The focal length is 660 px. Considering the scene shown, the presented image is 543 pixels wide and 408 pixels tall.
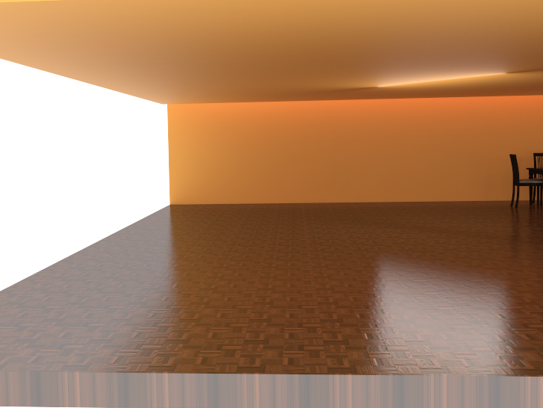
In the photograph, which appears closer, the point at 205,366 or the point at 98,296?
the point at 205,366

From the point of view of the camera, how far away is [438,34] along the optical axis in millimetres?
4192

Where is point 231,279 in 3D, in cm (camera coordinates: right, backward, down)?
(-31, -513, 58)

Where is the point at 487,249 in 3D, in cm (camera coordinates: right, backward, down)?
(203, -637, 43)

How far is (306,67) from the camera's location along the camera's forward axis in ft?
19.4

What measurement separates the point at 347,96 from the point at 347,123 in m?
1.26

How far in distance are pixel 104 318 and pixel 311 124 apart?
304 inches

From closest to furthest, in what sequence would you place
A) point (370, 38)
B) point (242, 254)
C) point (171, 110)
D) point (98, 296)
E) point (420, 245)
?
point (370, 38) < point (98, 296) < point (242, 254) < point (420, 245) < point (171, 110)

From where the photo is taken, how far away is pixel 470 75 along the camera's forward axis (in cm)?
700

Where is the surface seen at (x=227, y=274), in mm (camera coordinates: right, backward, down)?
(-355, -5329, 566)

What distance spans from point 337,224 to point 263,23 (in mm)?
5004

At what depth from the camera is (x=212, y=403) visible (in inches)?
121

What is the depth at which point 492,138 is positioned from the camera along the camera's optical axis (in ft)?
36.7

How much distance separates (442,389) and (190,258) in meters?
3.41

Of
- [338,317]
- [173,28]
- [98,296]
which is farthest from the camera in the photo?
[98,296]

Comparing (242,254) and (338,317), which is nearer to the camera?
(338,317)

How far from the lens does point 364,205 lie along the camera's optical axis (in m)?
10.9

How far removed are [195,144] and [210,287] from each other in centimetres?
676

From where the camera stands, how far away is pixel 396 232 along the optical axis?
7.67 m

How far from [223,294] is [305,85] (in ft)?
12.7

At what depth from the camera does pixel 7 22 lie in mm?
3400

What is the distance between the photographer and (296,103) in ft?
36.9
